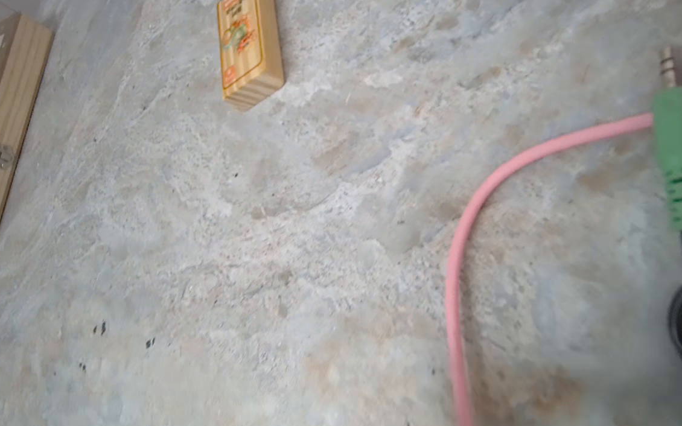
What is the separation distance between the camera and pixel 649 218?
0.110 meters

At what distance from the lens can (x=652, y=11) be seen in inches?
4.90

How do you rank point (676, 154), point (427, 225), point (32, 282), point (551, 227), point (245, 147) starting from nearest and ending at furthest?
point (676, 154) < point (551, 227) < point (427, 225) < point (245, 147) < point (32, 282)

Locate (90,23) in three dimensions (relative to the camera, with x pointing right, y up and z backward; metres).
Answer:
(-0.214, 0.149, -0.356)

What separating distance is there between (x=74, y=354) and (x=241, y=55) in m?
0.194

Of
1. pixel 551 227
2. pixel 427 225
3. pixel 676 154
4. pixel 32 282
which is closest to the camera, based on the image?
pixel 676 154

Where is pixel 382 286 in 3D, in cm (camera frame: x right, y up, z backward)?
(1.5, -2.6, -14.6)

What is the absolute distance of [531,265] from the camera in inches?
4.80

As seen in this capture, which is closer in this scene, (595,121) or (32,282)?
(595,121)

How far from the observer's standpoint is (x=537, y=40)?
14.1cm

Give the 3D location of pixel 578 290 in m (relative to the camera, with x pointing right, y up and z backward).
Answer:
(0.067, -0.021, -0.114)

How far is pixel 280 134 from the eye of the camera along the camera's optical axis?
19.5 centimetres

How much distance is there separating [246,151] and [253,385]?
104 mm

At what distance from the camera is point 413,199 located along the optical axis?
14.9cm

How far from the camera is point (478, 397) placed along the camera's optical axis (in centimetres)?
11.9

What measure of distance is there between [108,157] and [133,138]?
2.8 cm

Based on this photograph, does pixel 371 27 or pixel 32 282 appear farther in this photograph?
pixel 32 282

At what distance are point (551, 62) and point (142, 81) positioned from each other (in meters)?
0.252

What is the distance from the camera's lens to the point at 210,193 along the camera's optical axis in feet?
0.693

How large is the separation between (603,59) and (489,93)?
3.3cm

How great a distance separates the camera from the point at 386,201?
15.5 centimetres

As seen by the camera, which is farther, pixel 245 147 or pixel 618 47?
pixel 245 147

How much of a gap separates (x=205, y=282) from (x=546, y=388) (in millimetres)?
151
